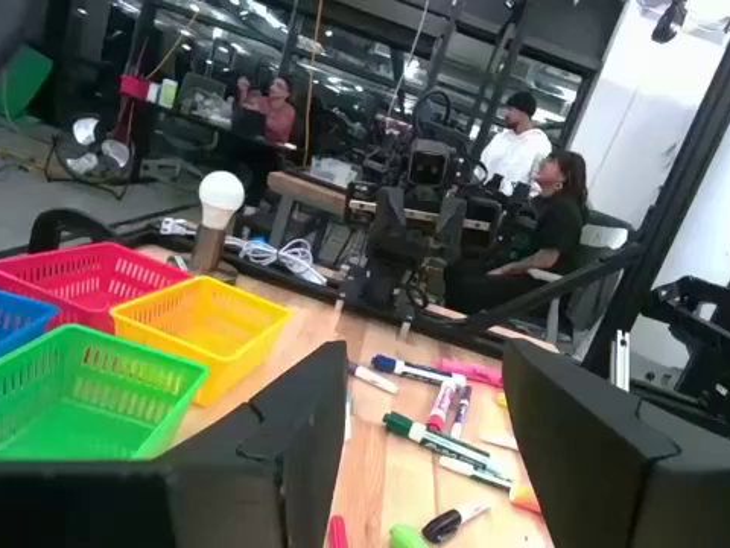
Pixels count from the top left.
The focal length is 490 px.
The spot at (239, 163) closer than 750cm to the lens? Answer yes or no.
yes
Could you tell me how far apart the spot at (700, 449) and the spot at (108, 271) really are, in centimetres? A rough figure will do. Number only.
60
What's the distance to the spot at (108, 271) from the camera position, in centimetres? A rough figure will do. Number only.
56
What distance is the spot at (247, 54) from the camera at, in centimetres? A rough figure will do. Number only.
385
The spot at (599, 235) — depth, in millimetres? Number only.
2334
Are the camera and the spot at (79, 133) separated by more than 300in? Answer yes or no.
no
